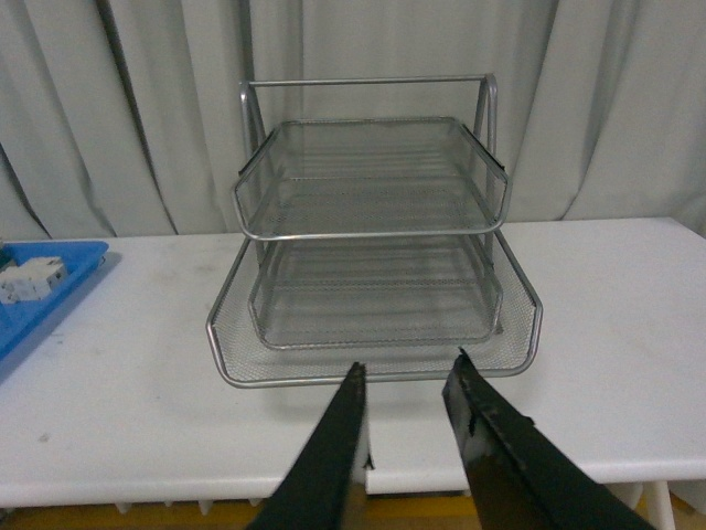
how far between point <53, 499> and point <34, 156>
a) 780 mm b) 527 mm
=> b
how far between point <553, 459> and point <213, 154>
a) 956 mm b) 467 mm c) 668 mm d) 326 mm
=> c
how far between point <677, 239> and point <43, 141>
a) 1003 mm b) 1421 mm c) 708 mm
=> a
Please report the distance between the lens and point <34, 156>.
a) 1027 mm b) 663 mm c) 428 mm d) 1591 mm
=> b
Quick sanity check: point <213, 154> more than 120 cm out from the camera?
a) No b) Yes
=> a
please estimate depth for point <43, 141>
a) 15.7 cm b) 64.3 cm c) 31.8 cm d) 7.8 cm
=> b
